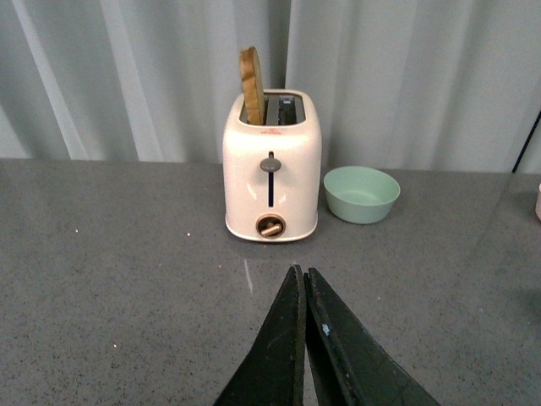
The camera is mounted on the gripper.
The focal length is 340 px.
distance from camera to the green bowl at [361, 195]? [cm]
Somewhere near 60 cm.
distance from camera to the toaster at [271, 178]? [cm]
Somewhere near 41 cm.
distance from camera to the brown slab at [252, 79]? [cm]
Somewhere near 43 cm.
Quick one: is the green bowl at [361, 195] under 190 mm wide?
yes
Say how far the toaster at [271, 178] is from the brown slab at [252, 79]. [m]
I get 0.13 m.
